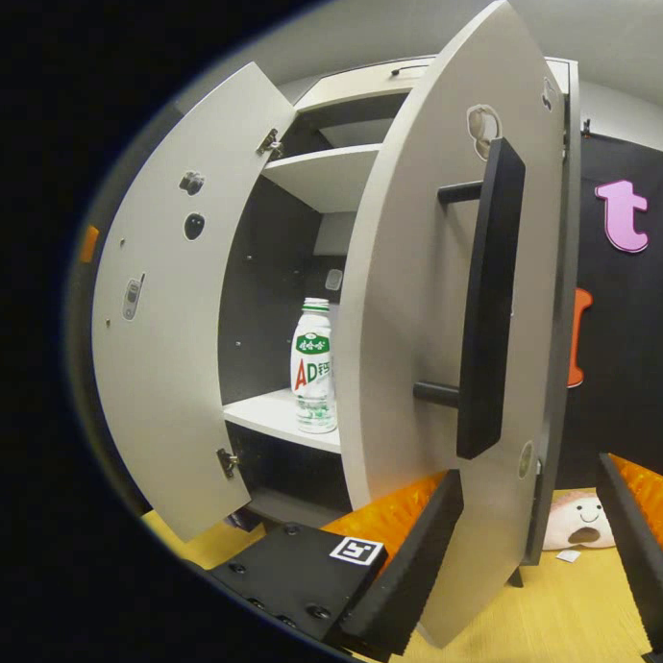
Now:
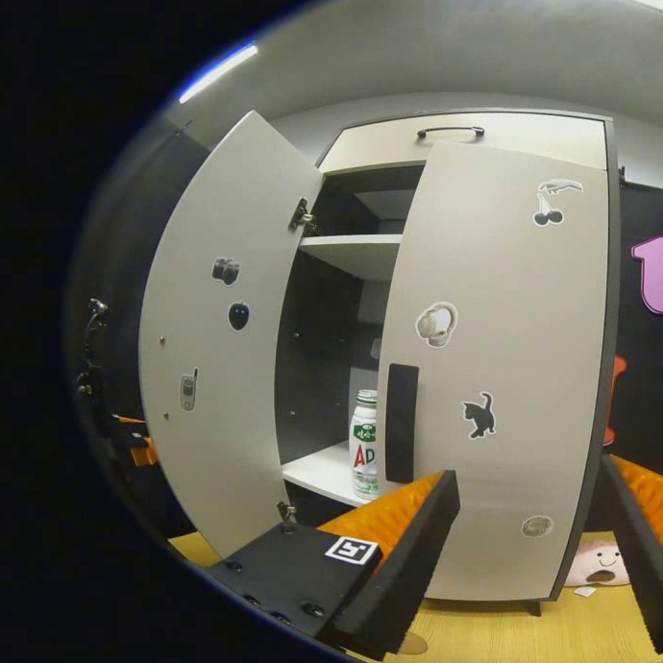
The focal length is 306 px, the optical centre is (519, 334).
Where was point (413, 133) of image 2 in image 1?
[388, 72]
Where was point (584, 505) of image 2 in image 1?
[557, 422]
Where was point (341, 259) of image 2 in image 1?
[303, 188]
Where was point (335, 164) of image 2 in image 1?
[310, 102]
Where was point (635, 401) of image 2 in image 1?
[602, 339]
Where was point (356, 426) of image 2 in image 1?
[298, 337]
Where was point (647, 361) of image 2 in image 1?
[612, 298]
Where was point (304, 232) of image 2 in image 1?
[270, 157]
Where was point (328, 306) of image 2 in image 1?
[283, 234]
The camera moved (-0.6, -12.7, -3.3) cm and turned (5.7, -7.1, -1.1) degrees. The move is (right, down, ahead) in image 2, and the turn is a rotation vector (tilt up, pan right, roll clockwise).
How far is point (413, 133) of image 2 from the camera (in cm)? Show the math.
In image 1: (388, 72)
Lens distortion: too large to triangulate
Depth ≈ 46.7 cm
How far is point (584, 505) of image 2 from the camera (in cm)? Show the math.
In image 1: (557, 422)
Lens distortion: too large to triangulate
Depth ≈ 38.9 cm
